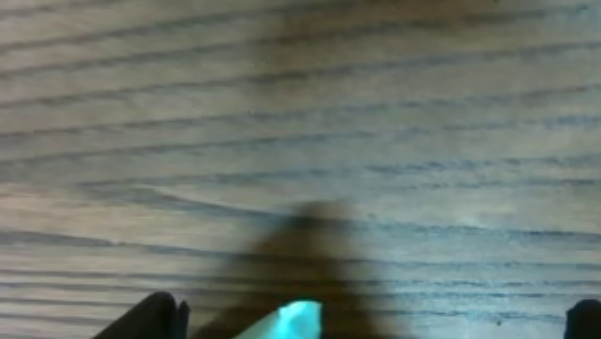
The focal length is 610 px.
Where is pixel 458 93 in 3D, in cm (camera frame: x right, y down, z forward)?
(3.3, -1.6, 12.3)

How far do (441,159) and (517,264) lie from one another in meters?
0.030

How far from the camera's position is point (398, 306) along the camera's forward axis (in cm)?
14.5

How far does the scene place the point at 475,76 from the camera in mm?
121

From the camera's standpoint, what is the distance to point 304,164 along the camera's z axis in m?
0.137

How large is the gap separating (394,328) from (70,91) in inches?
3.62

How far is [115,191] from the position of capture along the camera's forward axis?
0.493ft

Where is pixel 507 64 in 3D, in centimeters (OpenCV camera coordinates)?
(4.2, -2.1, 11.9)

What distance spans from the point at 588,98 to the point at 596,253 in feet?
0.117

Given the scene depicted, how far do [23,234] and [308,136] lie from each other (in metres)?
0.076

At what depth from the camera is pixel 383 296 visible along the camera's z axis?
145mm

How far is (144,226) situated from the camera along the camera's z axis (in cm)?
15.2

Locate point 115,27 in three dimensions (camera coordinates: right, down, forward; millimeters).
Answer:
(-39, -31, 135)

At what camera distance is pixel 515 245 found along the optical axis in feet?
0.437

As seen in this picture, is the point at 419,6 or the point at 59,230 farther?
the point at 59,230

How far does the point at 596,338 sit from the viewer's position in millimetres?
80

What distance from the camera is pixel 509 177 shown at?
5.02 inches

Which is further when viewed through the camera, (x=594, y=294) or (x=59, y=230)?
(x=59, y=230)

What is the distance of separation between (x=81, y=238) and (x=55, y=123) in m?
0.029

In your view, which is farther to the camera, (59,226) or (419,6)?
(59,226)
